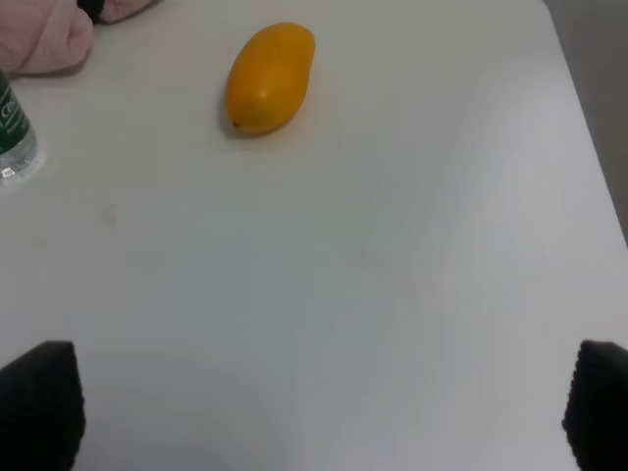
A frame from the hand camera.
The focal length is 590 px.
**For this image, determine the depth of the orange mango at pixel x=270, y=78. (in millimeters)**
465 mm

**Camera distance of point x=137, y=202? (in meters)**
0.457 m

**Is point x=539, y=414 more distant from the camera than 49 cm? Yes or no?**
no

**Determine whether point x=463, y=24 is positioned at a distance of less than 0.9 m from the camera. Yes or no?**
yes

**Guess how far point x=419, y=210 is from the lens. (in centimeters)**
44.8 cm

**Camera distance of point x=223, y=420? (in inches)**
14.3 in

